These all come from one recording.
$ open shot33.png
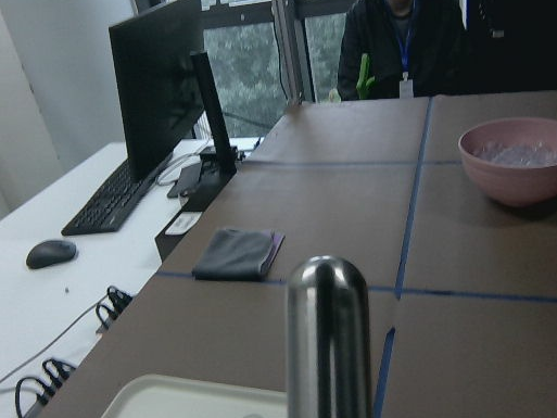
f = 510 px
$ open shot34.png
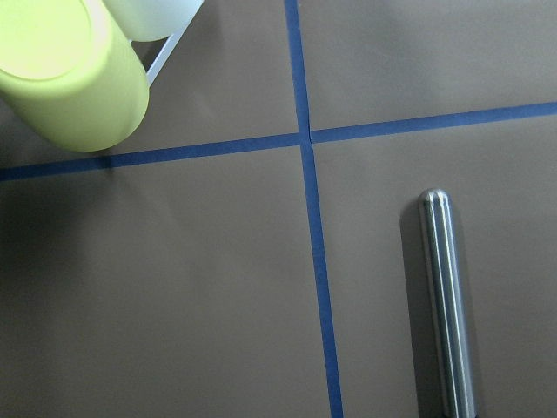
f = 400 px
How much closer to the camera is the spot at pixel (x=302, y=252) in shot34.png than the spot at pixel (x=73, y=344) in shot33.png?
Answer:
482 mm
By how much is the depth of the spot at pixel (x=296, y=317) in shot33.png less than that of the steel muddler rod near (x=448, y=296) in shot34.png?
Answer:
175 mm
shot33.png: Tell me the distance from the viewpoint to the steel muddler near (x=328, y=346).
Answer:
124 mm
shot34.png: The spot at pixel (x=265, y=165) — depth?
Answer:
320 mm
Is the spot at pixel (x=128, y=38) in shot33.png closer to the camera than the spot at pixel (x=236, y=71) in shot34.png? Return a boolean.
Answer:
false
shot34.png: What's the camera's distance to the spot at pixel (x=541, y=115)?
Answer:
312 mm
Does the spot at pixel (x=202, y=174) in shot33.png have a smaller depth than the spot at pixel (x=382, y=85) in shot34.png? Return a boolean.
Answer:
false
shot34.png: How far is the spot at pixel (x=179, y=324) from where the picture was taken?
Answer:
327 mm
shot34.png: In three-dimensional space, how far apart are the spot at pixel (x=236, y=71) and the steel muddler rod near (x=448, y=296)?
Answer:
237 mm
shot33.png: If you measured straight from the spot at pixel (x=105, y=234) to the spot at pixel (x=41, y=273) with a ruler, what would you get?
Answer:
158 mm
